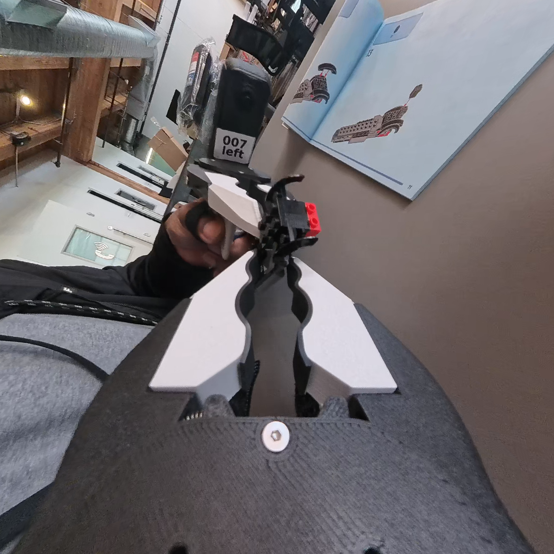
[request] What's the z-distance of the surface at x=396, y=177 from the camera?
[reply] 0.154 metres
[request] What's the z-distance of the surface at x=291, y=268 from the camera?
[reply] 0.127 metres
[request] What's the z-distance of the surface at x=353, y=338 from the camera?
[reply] 0.080 metres
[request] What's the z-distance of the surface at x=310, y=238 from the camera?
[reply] 0.106 metres
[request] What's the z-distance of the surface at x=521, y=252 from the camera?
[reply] 0.091 metres
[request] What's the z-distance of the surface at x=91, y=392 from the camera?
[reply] 0.200 metres
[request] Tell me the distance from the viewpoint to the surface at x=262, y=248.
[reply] 0.132 metres
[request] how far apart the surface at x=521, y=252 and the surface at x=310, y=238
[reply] 0.083 metres
